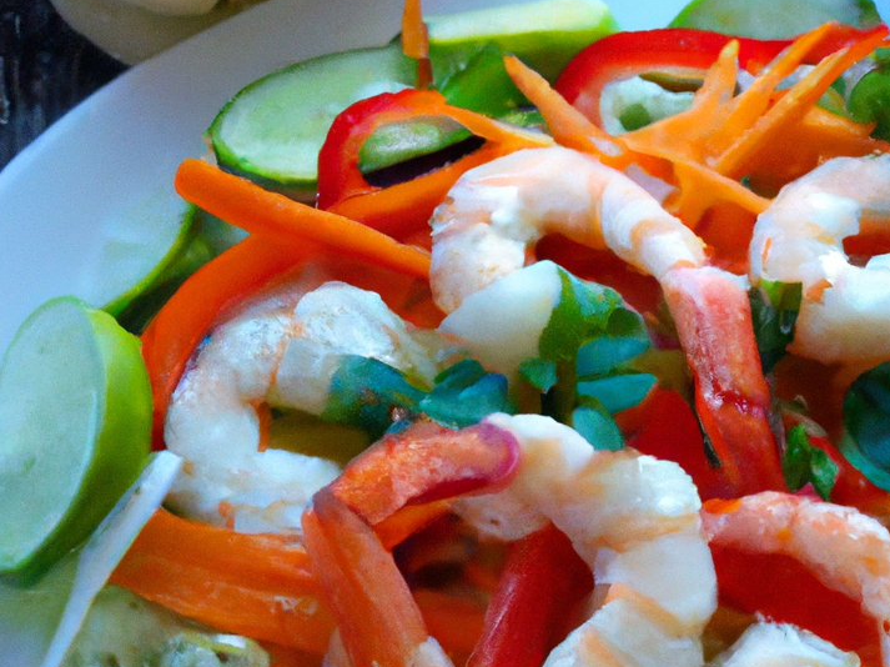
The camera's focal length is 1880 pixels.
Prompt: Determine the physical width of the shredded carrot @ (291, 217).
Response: 0.007 m

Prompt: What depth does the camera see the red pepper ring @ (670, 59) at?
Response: 0.380 m

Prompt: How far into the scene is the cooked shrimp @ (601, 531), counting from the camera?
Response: 0.292 m

